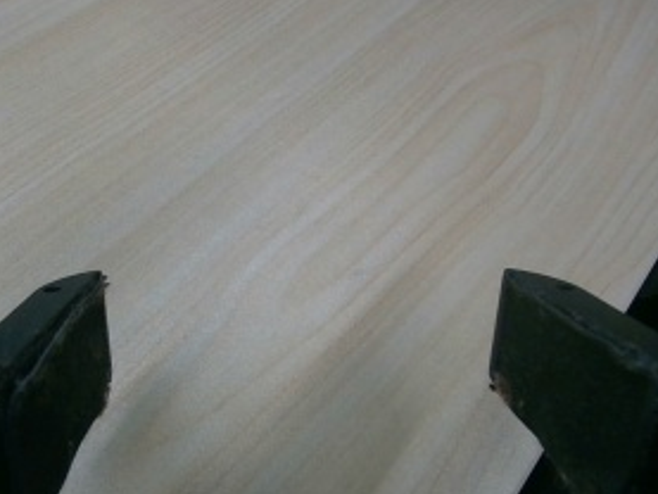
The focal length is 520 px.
how far the spot at (409, 39) from the spot at (271, 210)
(in cm) Digits only. -> 8.9
Can you tell how far the spot at (409, 39) is from the camera (cm)? Digits only. -> 18.8
Who's farther from the camera here, the spot at (74, 355) or the spot at (271, 210)? -> spot at (271, 210)
Please compute the straight-line distance between the spot at (74, 355) and the spot at (70, 62). (in cm) Digits only. -> 12.1
farther from camera: the spot at (70, 62) than the spot at (336, 3)? -> no
